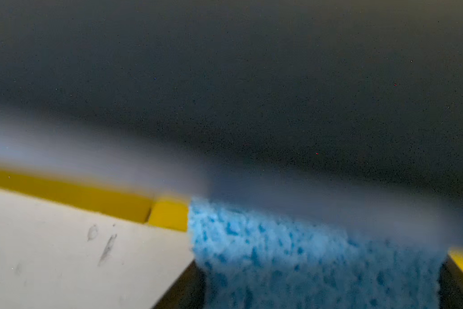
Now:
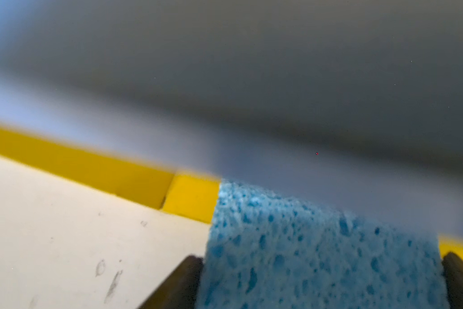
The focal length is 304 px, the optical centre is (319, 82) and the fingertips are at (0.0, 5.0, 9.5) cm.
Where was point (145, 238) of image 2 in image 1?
[133, 251]
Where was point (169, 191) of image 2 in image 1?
[153, 206]
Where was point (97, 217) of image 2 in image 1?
[82, 230]
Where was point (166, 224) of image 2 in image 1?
[153, 237]
